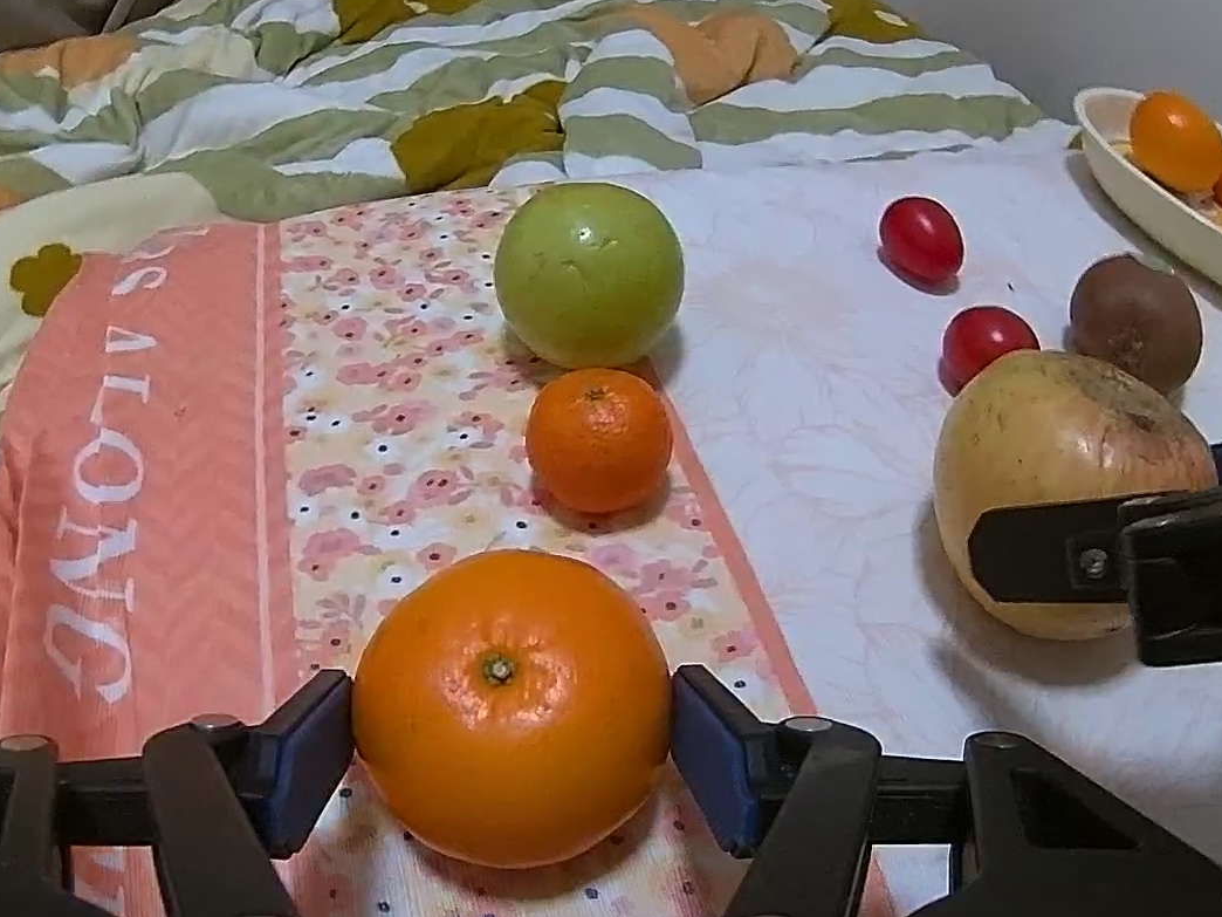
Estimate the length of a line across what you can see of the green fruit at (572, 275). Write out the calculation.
Physical size ≈ 5.3 cm
Opposite edges: (494, 275), (682, 275)
Size in pixels = 682 − 494 = 188 px
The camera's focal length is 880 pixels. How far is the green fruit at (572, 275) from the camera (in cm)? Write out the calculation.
Distance = focal length × physical size ÷ size in pixels = 880 × 5.3 ÷ 188 = 24.8 cm
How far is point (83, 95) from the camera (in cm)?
80.4
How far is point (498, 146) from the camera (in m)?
0.701
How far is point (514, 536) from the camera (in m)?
0.216
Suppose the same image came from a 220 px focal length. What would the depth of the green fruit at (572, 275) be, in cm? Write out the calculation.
Distance = focal length × physical size ÷ size in pixels = 220 × 5.3 ÷ 188 = 6.2 cm
